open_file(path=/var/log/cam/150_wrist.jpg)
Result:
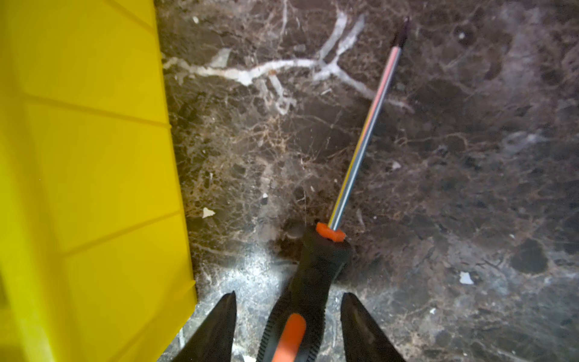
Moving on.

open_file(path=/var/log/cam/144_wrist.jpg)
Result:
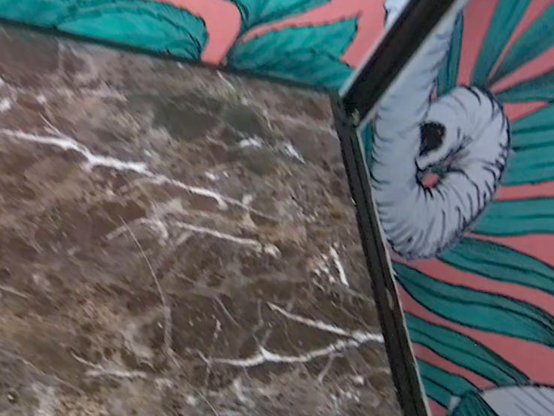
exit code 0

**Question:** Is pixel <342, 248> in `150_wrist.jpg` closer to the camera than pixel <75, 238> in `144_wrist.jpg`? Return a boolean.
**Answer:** true

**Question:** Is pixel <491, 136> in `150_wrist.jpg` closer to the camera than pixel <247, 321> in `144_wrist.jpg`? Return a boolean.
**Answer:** true

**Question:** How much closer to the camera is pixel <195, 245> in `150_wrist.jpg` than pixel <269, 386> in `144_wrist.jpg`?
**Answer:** 28.0 centimeters

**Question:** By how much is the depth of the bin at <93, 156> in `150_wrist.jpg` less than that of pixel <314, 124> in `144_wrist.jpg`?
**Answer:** 53.4 centimeters

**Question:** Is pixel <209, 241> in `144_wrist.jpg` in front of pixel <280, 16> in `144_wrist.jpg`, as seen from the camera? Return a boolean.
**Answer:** true

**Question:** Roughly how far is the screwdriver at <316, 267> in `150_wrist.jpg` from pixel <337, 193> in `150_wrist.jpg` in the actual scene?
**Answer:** approximately 3.7 centimeters

